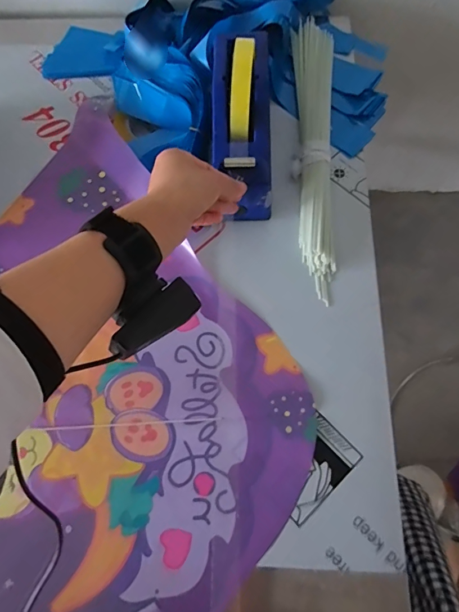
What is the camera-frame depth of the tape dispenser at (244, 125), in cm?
45.1
